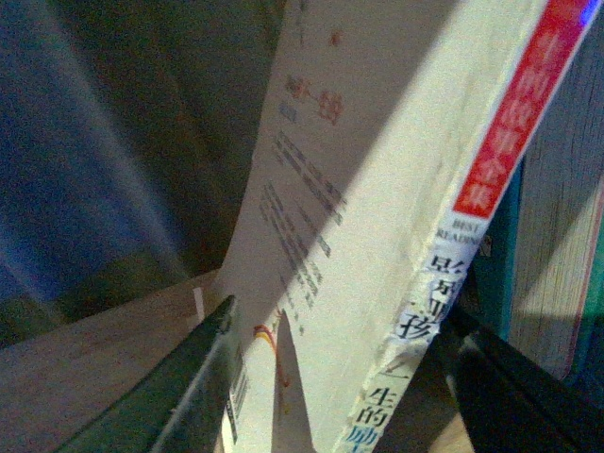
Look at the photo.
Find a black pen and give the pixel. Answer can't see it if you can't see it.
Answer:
can't see it
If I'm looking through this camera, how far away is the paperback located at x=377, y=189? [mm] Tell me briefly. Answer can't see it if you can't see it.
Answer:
85 mm, roughly.
